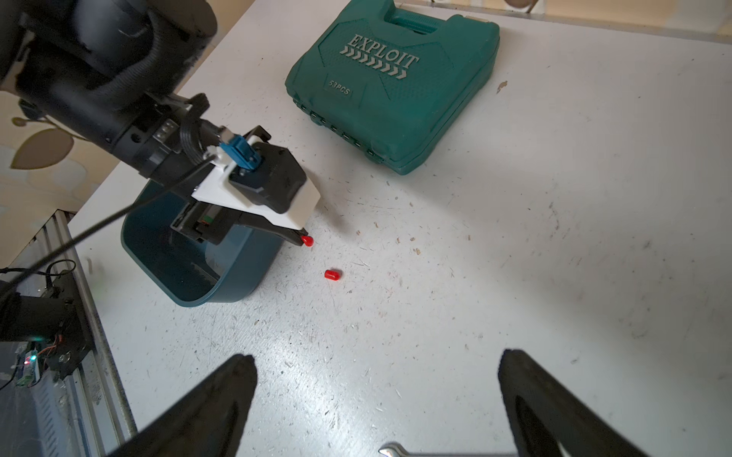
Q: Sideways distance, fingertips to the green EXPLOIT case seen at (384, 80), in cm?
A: right 1.3 centimetres
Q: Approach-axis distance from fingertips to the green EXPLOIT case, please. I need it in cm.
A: 28.9 centimetres
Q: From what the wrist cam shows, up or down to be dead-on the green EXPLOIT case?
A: up
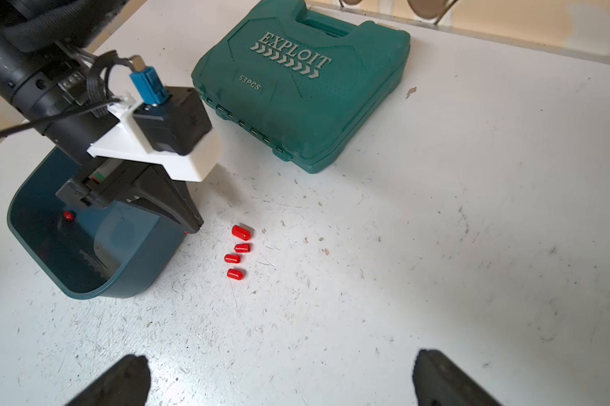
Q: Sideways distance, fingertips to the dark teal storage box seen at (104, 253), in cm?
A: left 23.4 centimetres
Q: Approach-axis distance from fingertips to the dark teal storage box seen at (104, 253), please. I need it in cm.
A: 25.1 centimetres
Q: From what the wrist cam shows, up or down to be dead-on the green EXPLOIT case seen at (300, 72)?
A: up
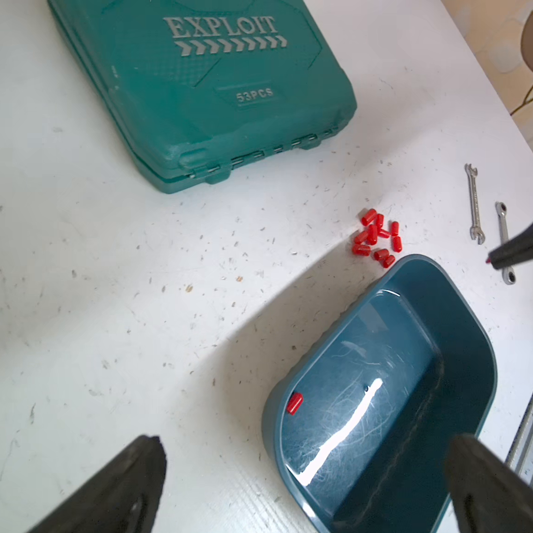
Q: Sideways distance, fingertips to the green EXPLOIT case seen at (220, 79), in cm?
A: left 7.3 centimetres
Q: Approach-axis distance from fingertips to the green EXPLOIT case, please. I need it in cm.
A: 24.6 centimetres
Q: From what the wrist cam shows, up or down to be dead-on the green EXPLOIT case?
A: up
